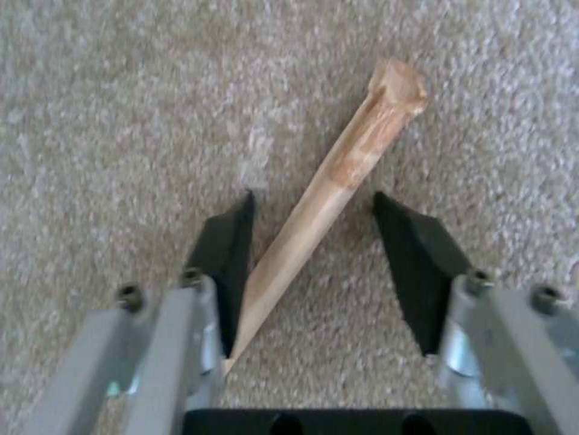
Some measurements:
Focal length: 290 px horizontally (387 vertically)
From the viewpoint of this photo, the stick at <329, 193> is 118 mm away.
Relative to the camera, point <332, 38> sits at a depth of 127 mm.
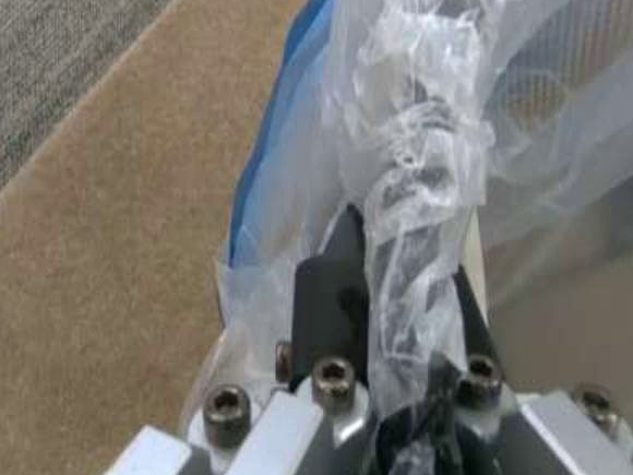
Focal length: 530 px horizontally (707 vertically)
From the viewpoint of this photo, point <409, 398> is 96 mm away.
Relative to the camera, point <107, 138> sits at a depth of 442 mm.
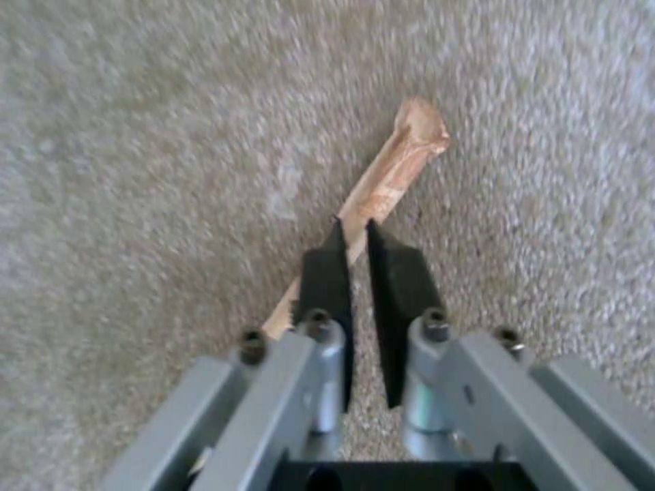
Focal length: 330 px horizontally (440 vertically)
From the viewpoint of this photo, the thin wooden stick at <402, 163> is 137 mm away.
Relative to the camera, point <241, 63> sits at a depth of 152 mm.
